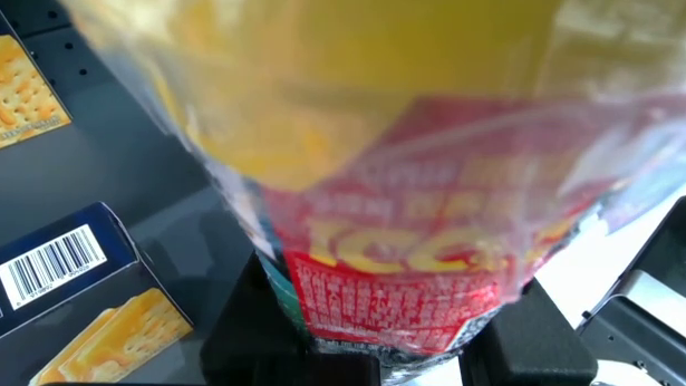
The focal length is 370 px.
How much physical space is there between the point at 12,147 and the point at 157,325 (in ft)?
0.677

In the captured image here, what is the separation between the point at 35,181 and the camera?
26.1 cm

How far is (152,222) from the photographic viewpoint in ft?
0.839

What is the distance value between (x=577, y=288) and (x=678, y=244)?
0.148 m

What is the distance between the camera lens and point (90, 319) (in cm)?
14.0

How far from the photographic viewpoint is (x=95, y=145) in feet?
0.941

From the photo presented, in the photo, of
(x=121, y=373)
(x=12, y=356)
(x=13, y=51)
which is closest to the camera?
(x=12, y=356)

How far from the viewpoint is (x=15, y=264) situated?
0.127 m

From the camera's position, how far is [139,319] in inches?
6.45

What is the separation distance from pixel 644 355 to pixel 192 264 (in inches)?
17.98

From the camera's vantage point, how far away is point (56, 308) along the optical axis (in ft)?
0.406

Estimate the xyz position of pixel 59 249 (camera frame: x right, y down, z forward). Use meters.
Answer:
(-0.104, 0.021, 0.133)

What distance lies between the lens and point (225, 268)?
0.242 m

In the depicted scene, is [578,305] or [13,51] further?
[578,305]

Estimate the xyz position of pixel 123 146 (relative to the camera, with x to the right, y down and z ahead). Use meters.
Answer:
(-0.174, -0.037, 0.290)

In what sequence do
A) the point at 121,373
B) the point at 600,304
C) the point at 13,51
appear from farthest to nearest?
the point at 600,304 → the point at 13,51 → the point at 121,373

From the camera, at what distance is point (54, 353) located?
138 millimetres

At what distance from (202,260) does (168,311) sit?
6.5 centimetres

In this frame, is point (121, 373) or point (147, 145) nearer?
point (121, 373)

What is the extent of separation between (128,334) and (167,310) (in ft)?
0.061

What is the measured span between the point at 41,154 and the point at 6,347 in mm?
209

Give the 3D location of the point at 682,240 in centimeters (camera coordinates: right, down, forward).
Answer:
(43.7, 6.1, 46.3)
